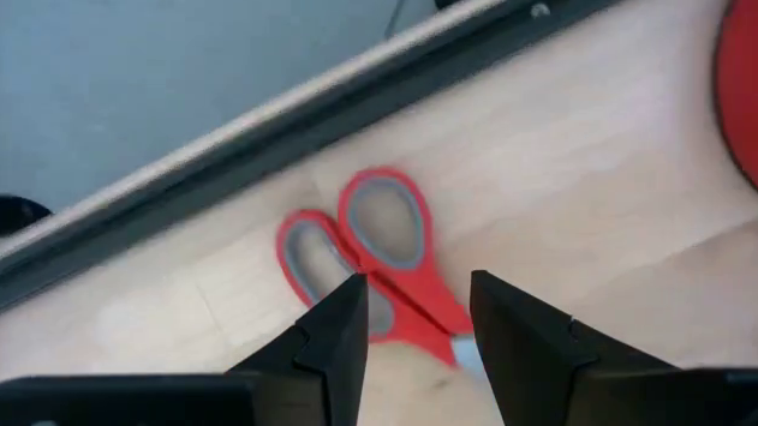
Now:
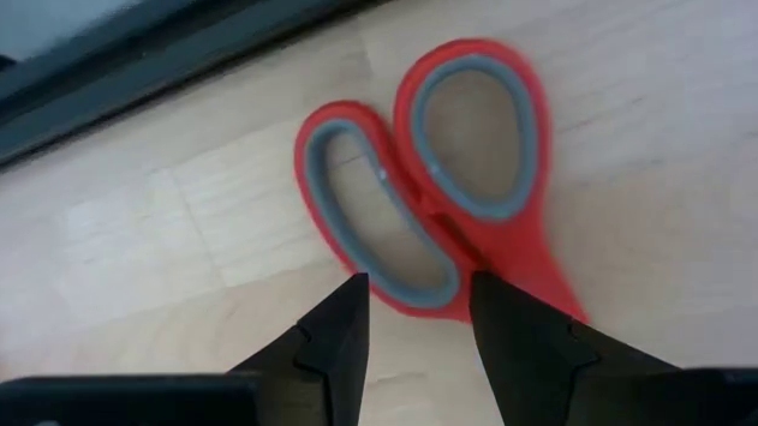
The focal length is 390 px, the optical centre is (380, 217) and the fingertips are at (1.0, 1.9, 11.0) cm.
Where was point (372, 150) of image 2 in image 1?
[327, 236]
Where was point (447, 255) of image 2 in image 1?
[383, 296]
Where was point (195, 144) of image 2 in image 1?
[204, 248]
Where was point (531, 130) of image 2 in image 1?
[417, 217]
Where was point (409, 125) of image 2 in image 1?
[347, 219]
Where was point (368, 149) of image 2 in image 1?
[324, 236]
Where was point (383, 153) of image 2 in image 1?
[334, 237]
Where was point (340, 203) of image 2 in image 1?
[308, 275]
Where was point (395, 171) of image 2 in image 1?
[343, 247]
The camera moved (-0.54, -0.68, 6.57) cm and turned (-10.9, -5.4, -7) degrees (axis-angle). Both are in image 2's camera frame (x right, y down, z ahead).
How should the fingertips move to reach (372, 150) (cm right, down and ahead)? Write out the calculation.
Match in image 1: (327, 236)
Lens distortion: small
With the camera's turn undone = (327, 236) rotated by (10.9, 5.4, 7) degrees = (366, 157)
Disparity in y = 157 - 150 = 7 px, too small to triangulate
Depth by eye ≈ 10.9 cm
Right of the camera = (x - centre x) * depth / focal length = (372 - 380) * 10.9 / 390 = -0.2 cm
Down from the camera = (y - centre y) * depth / focal length = (150 - 217) * 10.9 / 390 = -1.9 cm
Offset = (right, down, depth) - fingertips = (-0.2, -1.9, 10.9) - (1.0, 1.9, 11.0) = (-1.2, -3.8, -0.1) cm
Between the fingers? no
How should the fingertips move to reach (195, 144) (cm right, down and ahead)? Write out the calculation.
Match in image 1: (204, 248)
Lens distortion: small
With the camera's turn undone = (204, 248) rotated by (10.9, 5.4, 7) degrees = (247, 155)
Disparity in x = 247 - 195 = 52 px
Pixels from centre = 247 - 380 = -133 px
Depth = (focal length * move right - pixels from centre * move ahead) / disparity = (390 * (-0.54) - (-133) * 6.57) / 52 = (-210.6 - (-873.81)) / 52 = 663.21 / 52 = 12.8 cm
Right of the camera = (x - centre x) * depth / focal length = (195 - 380) * 12.8 / 390 = -6.1 cm
Down from the camera = (y - centre y) * depth / focal length = (144 - 217) * 12.8 / 390 = -2.4 cm
Offset = (right, down, depth) - fingertips = (-6.1, -2.4, 12.8) - (1.0, 1.9, 11.0) = (-7.1, -4.3, 1.8) cm
Between the fingers? no
